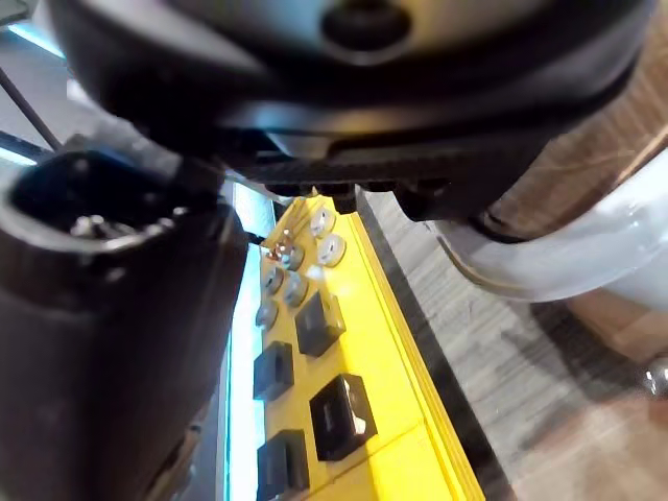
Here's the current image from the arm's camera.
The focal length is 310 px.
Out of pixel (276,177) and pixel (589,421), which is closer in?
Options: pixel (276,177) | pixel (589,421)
pixel (276,177)
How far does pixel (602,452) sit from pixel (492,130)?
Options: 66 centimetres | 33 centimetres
66 centimetres
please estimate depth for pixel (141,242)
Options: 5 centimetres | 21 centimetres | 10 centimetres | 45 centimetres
5 centimetres
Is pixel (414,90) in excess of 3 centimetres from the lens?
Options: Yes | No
Yes
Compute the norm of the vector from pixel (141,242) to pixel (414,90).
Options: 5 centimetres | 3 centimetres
5 centimetres
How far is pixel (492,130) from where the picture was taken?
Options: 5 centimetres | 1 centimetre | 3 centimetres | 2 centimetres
5 centimetres
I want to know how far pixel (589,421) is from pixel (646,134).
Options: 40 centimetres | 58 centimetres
58 centimetres
